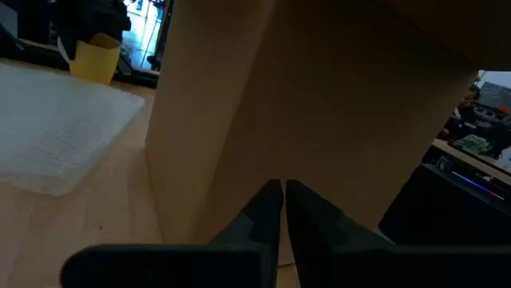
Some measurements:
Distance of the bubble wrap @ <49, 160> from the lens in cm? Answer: Approx. 33 centimetres
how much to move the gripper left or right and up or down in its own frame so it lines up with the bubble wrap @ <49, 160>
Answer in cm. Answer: 28 centimetres to the left, 8 centimetres down
